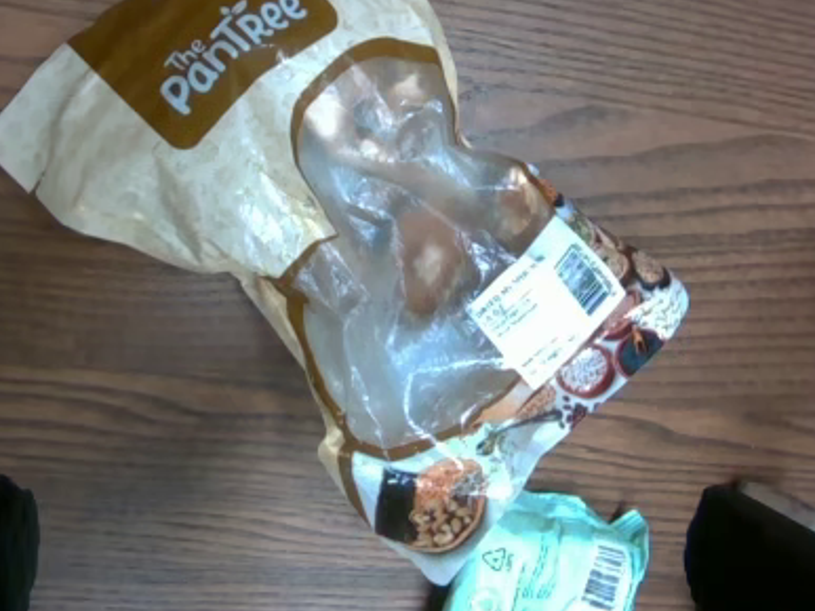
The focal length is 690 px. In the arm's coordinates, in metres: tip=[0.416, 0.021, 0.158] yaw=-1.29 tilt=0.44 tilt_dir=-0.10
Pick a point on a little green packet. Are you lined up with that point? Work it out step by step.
Little green packet: pixel (552, 574)
Where the gripper would land: (275, 341)
Error right in the image ≈ 0.104 m
Error up in the image ≈ -0.087 m
Image right, in the arm's axes = (cos(yaw), sin(yaw)) = (cos(-1.29), sin(-1.29)) = (0.277, -0.961)
Image up, in the arm's axes = (-sin(yaw), cos(yaw)) = (0.961, 0.277)
Move = error right * image right + error up * image up = 0.104 * (0.277, -0.961) + (-0.087) * (0.961, 0.277) = (-0.055, -0.124) m
New position = tip + move = (0.416, 0.021) + (-0.055, -0.124) = (0.361, -0.103) m
Distance to move = sqrt((-0.055)^2 + (-0.124)^2) = 0.136 m
Lined up (within 0.02 m)? 0.136 >= 0.02, so no
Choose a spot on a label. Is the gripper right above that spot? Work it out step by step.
Label: pixel (548, 302)
Where the gripper would land: (275, 341)
Error right in the image ≈ 0.089 m
Error up in the image ≈ 0.018 m
Image right, in the arm's axes = (cos(yaw), sin(yaw)) = (cos(-1.29), sin(-1.29)) = (0.277, -0.961)
Image up, in the arm's axes = (-sin(yaw), cos(yaw)) = (0.961, 0.277)
Move = error right * image right + error up * image up = 0.089 * (0.277, -0.961) + 0.018 * (0.961, 0.277) = (0.042, -0.081) m
New position = tip + move = (0.416, 0.021) + (0.042, -0.081) = (0.458, -0.060) m
Distance to move = sqrt(0.042^2 + (-0.081)^2) = 0.091 m
Lined up (within 0.02 m)? 0.091 >= 0.02, so no
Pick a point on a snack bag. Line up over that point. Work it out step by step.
Snack bag: pixel (230, 135)
Where the gripper would land: (275, 341)
Error right in the image ≈ -0.017 m
Error up in the image ≈ 0.068 m
Image right, in the arm's axes = (cos(yaw), sin(yaw)) = (cos(-1.29), sin(-1.29)) = (0.277, -0.961)
Image up, in the arm's axes = (-sin(yaw), cos(yaw)) = (0.961, 0.277)
Move = error right * image right + error up * image up = -0.017 * (0.277, -0.961) + 0.068 * (0.961, 0.277) = (0.061, 0.035) m
New position = tip + move = (0.416, 0.021) + (0.061, 0.035) = (0.477, 0.056) m
Distance to move = sqrt(0.061^2 + 0.035^2) = 0.070 m
Lined up already (within 0.02 m)? 0.070 >= 0.02, so no
